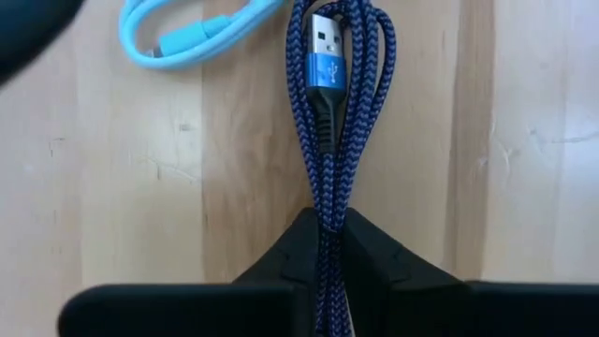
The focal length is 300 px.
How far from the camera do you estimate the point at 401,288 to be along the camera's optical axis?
0.055 metres

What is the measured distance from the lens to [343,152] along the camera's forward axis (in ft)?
0.326

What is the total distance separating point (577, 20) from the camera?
0.110 m

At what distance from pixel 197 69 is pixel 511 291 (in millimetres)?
107

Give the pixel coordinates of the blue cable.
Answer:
(332,112)

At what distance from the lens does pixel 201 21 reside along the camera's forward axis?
10.5 cm

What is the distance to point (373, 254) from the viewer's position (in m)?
0.070

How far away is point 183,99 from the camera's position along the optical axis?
0.108 metres

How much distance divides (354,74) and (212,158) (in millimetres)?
57

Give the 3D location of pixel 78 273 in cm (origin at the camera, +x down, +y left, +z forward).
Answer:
(3.8, 8.3, 11.2)

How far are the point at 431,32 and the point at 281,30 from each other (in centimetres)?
5.5

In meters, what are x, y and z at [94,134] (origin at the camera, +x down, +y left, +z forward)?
(-0.013, 0.074, 0.107)

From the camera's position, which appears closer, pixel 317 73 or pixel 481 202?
pixel 317 73

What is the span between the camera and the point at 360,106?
0.319 ft

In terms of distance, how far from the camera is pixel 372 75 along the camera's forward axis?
9.6 cm

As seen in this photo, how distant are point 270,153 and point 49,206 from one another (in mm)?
83
